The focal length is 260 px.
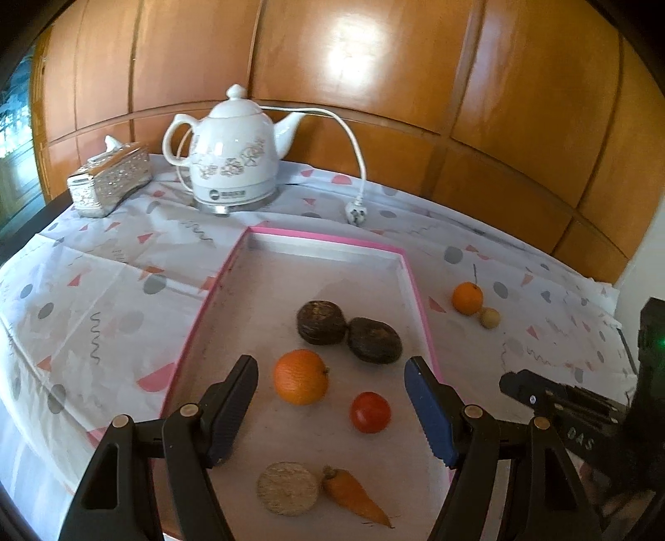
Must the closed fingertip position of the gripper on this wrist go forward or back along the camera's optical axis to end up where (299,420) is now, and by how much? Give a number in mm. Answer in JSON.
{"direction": "forward", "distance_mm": 30}

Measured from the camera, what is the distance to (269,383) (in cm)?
17.7

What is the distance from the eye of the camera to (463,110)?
326 millimetres

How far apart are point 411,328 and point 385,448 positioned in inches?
4.65

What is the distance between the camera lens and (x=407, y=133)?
1.272 feet

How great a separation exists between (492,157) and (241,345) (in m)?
0.517

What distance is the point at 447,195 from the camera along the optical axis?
44.7 cm

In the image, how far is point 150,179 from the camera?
0.414 m

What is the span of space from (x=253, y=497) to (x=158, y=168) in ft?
2.046

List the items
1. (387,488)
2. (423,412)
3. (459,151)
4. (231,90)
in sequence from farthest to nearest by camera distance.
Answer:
1. (459,151)
2. (231,90)
3. (387,488)
4. (423,412)

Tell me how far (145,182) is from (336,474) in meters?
0.589

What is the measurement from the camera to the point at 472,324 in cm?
26.8

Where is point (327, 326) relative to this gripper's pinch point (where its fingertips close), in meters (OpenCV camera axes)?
(-0.002, -0.006, 0.068)

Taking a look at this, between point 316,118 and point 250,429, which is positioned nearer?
point 250,429

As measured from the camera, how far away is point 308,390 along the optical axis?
0.495 feet

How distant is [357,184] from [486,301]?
29.1 cm

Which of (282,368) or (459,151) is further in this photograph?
(459,151)

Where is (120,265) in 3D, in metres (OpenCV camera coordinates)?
(-0.260, -0.030, 0.237)

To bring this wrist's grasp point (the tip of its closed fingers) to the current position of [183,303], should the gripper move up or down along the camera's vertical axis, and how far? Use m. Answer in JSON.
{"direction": "up", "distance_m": 0.022}

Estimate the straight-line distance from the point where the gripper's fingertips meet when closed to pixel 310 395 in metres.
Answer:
0.040

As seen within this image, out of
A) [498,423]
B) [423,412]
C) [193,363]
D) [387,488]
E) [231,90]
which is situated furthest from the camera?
[231,90]

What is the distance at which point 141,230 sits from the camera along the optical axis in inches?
11.66

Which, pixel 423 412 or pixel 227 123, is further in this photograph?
pixel 227 123

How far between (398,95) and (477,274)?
33.3 centimetres

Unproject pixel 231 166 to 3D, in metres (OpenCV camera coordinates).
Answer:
(-0.135, -0.169, 0.304)

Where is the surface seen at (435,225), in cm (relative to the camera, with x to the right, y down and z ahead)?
(18.8, -11.5, 42.0)

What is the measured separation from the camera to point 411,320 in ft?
0.793
